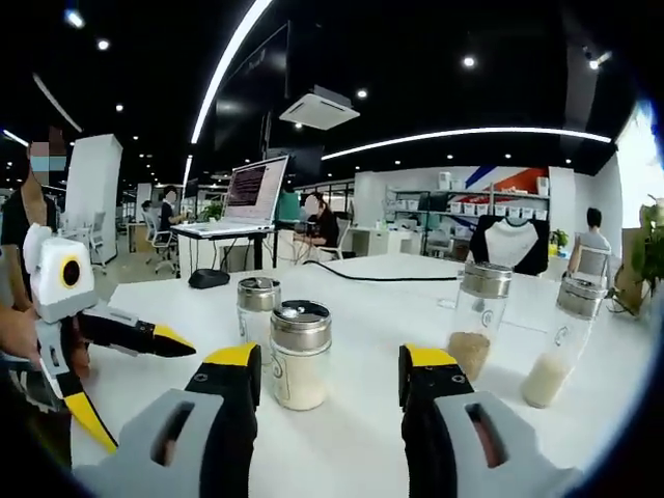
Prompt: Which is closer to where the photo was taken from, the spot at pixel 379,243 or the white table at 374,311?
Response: The white table at 374,311.

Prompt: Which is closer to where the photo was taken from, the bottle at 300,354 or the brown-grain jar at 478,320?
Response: The bottle.

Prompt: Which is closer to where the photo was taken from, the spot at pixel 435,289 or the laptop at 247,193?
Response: The spot at pixel 435,289.

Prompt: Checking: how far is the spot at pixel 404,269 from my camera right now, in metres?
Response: Around 0.718 m.

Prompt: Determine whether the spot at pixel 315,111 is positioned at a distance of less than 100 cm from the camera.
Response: No.

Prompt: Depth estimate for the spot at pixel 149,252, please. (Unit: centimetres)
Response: Around 404.9 cm.

